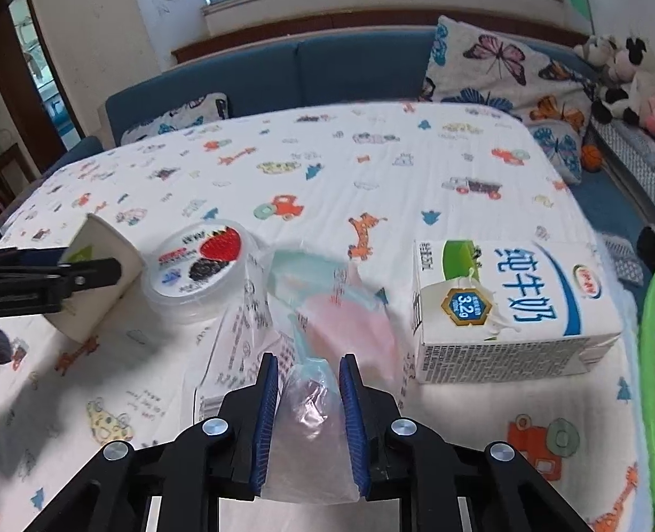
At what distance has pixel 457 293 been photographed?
0.459 feet

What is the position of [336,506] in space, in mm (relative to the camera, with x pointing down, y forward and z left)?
(107, 118, -5)

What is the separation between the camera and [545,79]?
75.4 centimetres

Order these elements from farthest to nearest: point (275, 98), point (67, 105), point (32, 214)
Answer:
point (67, 105) → point (275, 98) → point (32, 214)

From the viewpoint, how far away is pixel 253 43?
46.66 inches

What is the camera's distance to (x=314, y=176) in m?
0.310

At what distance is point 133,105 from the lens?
125.3 cm

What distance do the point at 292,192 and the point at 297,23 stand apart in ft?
4.387

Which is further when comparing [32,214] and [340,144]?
[32,214]

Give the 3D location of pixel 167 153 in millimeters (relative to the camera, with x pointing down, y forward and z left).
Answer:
(-176, 442, 242)

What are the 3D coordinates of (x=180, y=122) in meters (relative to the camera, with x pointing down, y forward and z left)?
(-0.588, 1.141, 0.583)

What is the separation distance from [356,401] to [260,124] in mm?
444

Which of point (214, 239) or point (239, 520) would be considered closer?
point (239, 520)

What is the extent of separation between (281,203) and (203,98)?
1187 millimetres

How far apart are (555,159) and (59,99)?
12.734 feet

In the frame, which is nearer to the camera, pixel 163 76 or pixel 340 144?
pixel 340 144

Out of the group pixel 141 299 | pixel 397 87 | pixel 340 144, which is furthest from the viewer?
pixel 397 87

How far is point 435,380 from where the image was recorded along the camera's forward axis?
0.148 meters

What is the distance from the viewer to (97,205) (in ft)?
1.236

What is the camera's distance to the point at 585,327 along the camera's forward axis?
11.4 cm

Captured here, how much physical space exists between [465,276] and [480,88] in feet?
3.208

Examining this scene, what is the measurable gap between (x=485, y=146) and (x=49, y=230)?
0.610 metres

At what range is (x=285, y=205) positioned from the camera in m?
0.283
